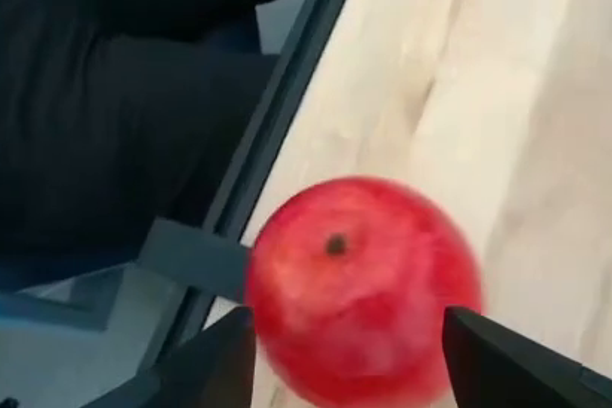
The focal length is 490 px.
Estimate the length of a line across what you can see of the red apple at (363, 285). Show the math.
Real size ≈ 7.1 cm
Edge pixels: (315, 403), (404, 187)
Size in pixels = √((404 − 315)² + (403 − 187)²) = 234 px
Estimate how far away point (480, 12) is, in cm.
23.3
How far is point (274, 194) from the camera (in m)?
0.22
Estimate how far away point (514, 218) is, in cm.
20.7
